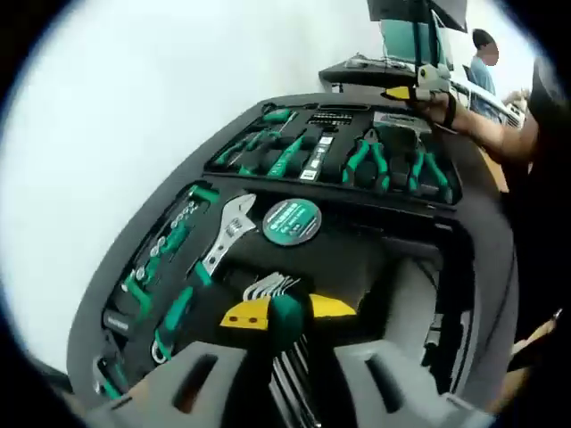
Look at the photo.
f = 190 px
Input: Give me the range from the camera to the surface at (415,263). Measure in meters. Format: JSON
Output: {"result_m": 0.118}
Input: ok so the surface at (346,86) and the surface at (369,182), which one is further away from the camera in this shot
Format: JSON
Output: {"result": "surface at (346,86)"}
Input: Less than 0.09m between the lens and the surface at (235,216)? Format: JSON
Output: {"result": false}
